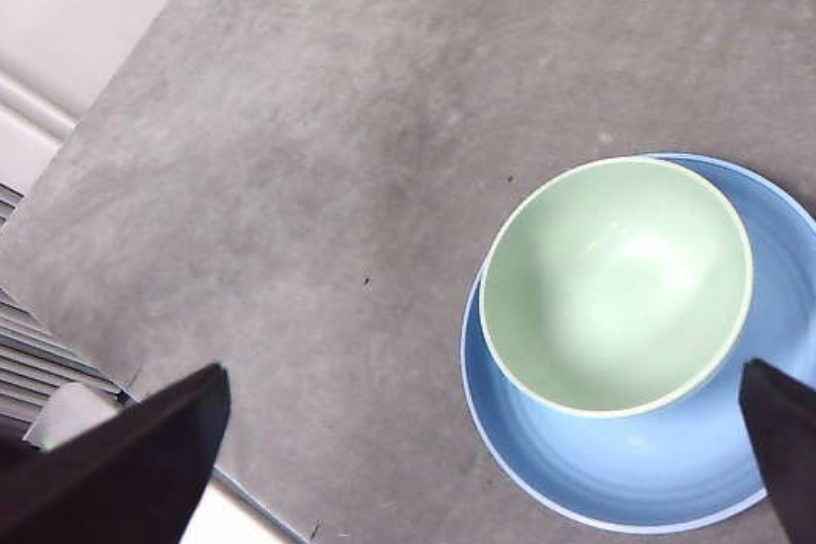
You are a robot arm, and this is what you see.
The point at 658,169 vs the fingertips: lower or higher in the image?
In the image, the point at 658,169 appears higher than the fingertips.
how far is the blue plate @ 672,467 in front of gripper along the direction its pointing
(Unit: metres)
Looks like 0.170 m.
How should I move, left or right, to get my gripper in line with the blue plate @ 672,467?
The blue plate @ 672,467? right.
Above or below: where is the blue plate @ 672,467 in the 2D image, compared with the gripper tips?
The blue plate @ 672,467 appears below the gripper tips in the 2D image.
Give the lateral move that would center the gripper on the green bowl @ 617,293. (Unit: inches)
Around 2.9 in to the right.
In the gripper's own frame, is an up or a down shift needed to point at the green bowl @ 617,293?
Move the gripper down.
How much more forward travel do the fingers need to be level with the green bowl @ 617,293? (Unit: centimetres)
The green bowl @ 617,293: 24.8 cm.
